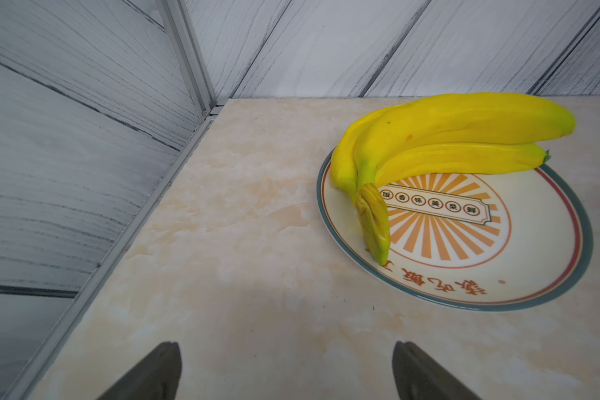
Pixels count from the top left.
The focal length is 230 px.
To reach the plate at pixel 528,278, the hand has to go right.
By my estimate, the plate at pixel 528,278 is 15 centimetres from the camera.
